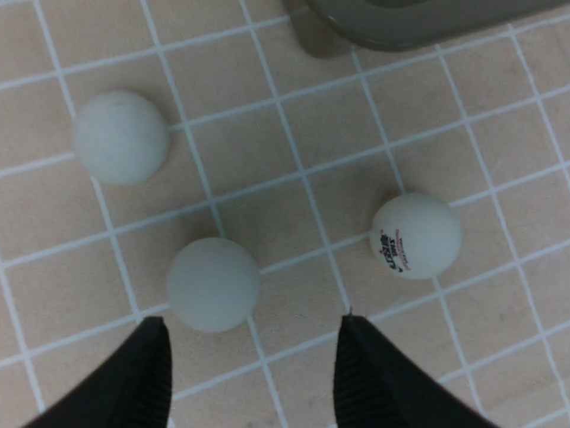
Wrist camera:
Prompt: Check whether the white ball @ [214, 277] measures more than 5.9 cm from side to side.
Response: No.

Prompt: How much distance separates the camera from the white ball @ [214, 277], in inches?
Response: 8.4

